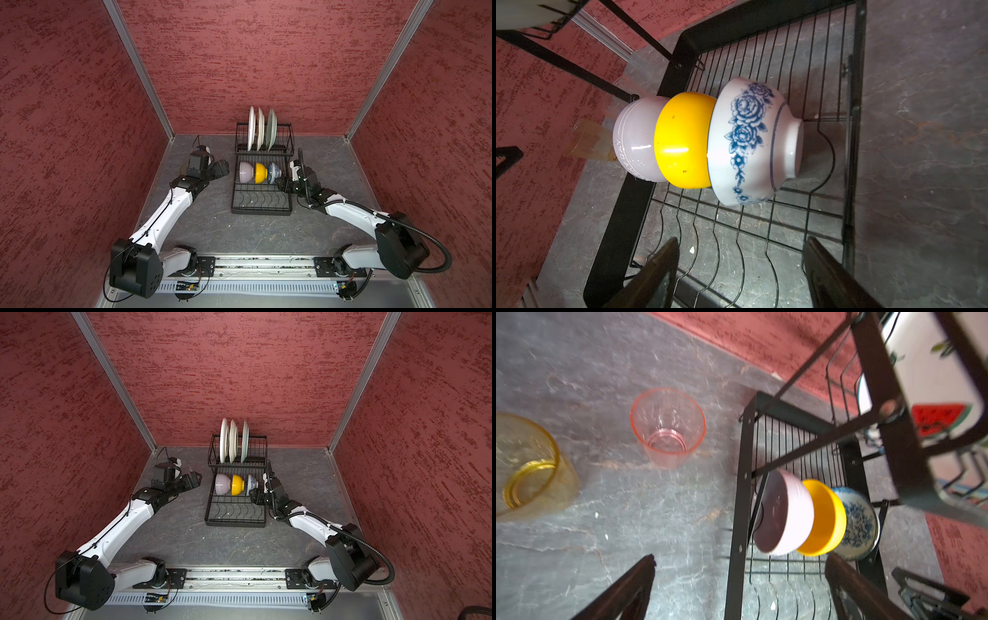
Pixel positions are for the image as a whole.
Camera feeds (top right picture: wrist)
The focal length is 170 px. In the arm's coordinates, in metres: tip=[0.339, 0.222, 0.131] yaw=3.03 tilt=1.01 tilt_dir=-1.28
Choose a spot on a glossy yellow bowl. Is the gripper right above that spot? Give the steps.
Glossy yellow bowl: at (682, 141)
Where the gripper would land: (793, 240)
Gap right in the image ≈ -0.064 m
Gap up in the image ≈ 0.081 m
Image right, in the arm's axes = (cos(yaw), sin(yaw)) = (cos(3.03), sin(3.03)) = (-0.994, 0.111)
Image up, in the arm's axes = (-sin(yaw), cos(yaw)) = (-0.111, -0.994)
Move = gap right · image right + gap up · image up = -0.064 · (-0.994, 0.111) + 0.081 · (-0.111, -0.994) = (0.055, -0.088) m
New position = tip + move = (0.339, 0.222) + (0.055, -0.088) = (0.394, 0.134) m
Distance to move = √(0.055² + (-0.088)²) = 0.104 m
Lined up (within 0.02 m)? 0.104 ≥ 0.02, so no
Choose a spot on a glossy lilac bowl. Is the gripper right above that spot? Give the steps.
Glossy lilac bowl: at (634, 141)
Where the gripper would land: (793, 240)
Gap right in the image ≈ -0.137 m
Gap up in the image ≈ 0.097 m
Image right, in the arm's axes = (cos(yaw), sin(yaw)) = (cos(3.03), sin(3.03)) = (-0.994, 0.111)
Image up, in the arm's axes = (-sin(yaw), cos(yaw)) = (-0.111, -0.994)
Move = gap right · image right + gap up · image up = -0.137 · (-0.994, 0.111) + 0.097 · (-0.111, -0.994) = (0.125, -0.112) m
New position = tip + move = (0.339, 0.222) + (0.125, -0.112) = (0.464, 0.110) m
Distance to move = √(0.125² + (-0.112)²) = 0.168 m
Lined up (within 0.02 m)? 0.168 ≥ 0.02, so no
